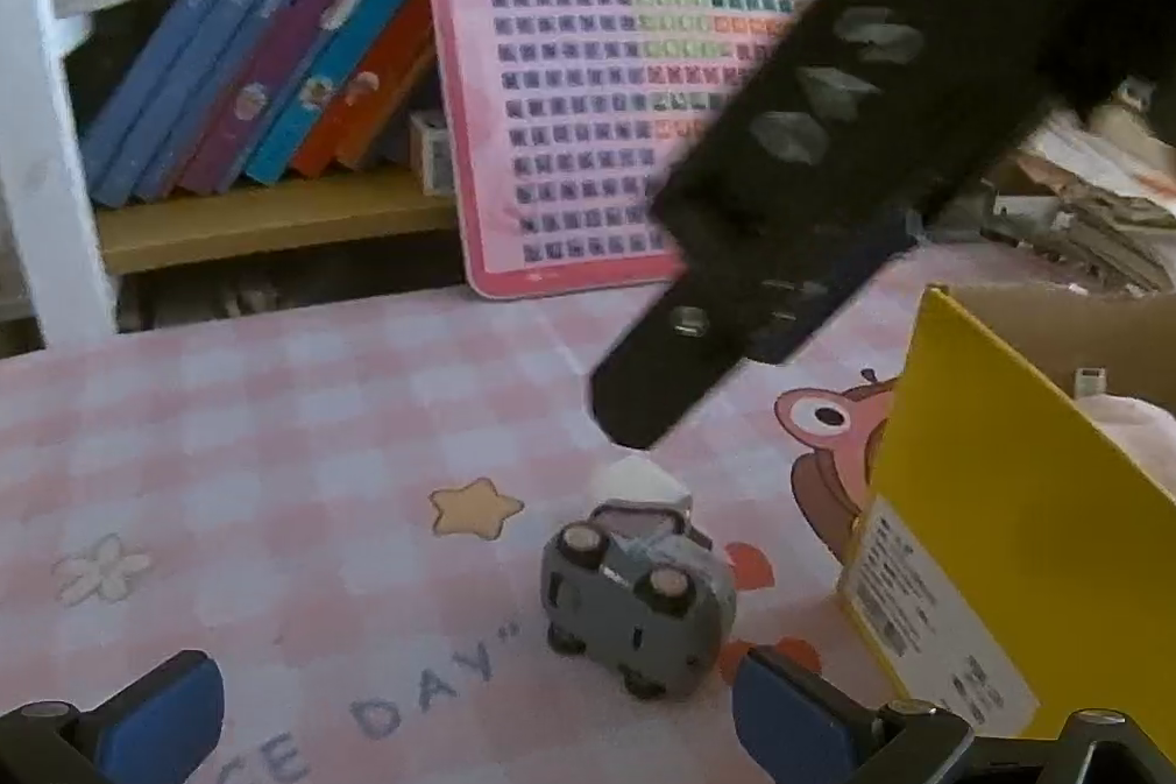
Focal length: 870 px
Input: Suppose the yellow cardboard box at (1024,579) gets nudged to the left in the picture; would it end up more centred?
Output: yes
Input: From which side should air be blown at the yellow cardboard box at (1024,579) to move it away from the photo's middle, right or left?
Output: left
